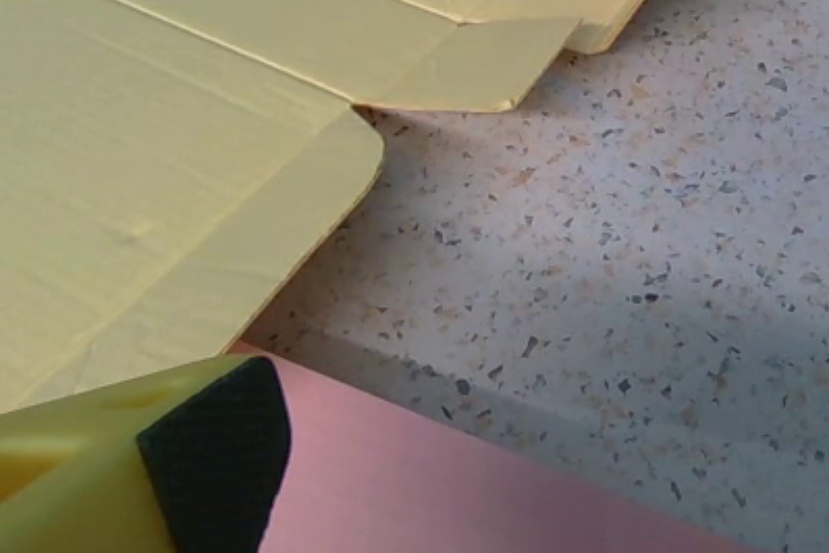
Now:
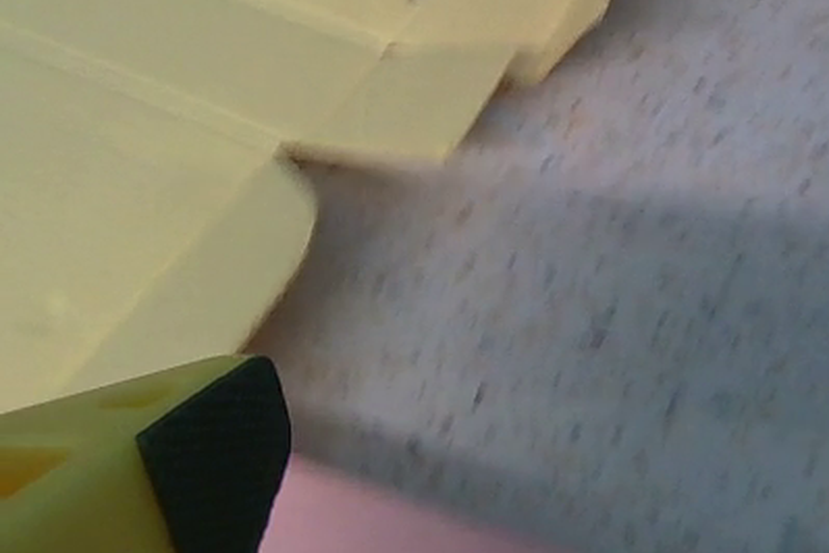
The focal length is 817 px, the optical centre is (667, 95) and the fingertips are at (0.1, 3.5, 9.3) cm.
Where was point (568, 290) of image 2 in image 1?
[623, 250]
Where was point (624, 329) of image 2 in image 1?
[678, 290]
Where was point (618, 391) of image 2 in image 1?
[669, 350]
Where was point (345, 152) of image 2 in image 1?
[414, 111]
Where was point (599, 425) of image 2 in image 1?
[649, 379]
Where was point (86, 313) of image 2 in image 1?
[170, 230]
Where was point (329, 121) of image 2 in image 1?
[400, 84]
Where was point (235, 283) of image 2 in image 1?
[302, 219]
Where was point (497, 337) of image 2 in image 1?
[551, 291]
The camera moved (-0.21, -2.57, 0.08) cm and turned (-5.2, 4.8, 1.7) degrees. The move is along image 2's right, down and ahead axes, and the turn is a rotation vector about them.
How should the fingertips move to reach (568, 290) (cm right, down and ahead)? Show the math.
Same point in image 1: (623, 250)
Lens distortion: small
With the camera's turn undone = (623, 250) rotated by (5.2, -4.8, -1.7) degrees = (558, 177)
Disparity in y = 177 - 290 = -113 px
Pixels from centre = 177 - 95 = 82 px
Depth = (focal length * move down - pixels from centre * move ahead) / disparity = (817 * (-2.57) - 82 * 0.08) / (-113) = (-2099.69 - 6.56) / (-113) = -2106.25 / (-113) = 18.6 cm
Right of the camera = (x - centre x) * depth / focal length = (568 - 667) * 18.6 / 817 = -2.3 cm
Down from the camera = (y - centre y) * depth / focal length = (290 - 95) * 18.6 / 817 = 4.4 cm
From the fingertips = (right, down, depth) - fingertips = (-2.3, 4.4, 18.6) - (0.1, 3.5, 9.3) = (-2.4, 0.9, 9.3) cm
Between the fingers? no
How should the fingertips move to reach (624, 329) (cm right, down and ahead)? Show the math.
Same point in image 1: (678, 290)
Lens distortion: small
With the camera's turn undone = (678, 290) rotated by (5.2, -4.8, -1.7) degrees = (614, 214)
Disparity in y = 214 - 329 = -115 px
Pixels from centre = 214 - 95 = 119 px
Depth = (focal length * move down - pixels from centre * move ahead) / disparity = (817 * (-2.57) - 119 * 0.08) / (-115) = (-2099.69 - 9.52) / (-115) = -2109.21 / (-115) = 18.3 cm
Right of the camera = (x - centre x) * depth / focal length = (624 - 667) * 18.3 / 817 = -1.0 cm
Down from the camera = (y - centre y) * depth / focal length = (329 - 95) * 18.3 / 817 = 5.2 cm
From the fingertips = (right, down, depth) - fingertips = (-1.0, 5.2, 18.3) - (0.1, 3.5, 9.3) = (-1.1, 1.7, 9.0) cm
Between the fingers? no
